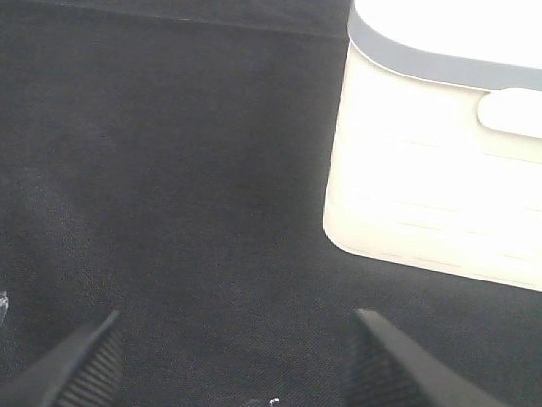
gap fingertips the white container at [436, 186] = 26.2cm
